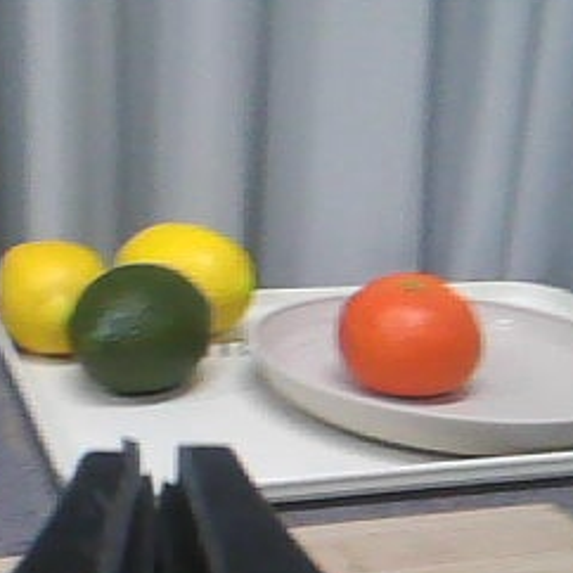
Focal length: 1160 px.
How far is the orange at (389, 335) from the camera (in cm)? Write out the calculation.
Physical span ≈ 6.7 cm
Endpoints: (339, 335), (479, 335)
Span in pixels = 479 − 339 = 140 px
Depth = focal length × physical span / span in pixels = 1160 × 6.7 / 140 = 55.5 cm
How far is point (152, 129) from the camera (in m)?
0.76
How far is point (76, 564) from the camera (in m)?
0.10
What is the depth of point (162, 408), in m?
0.57
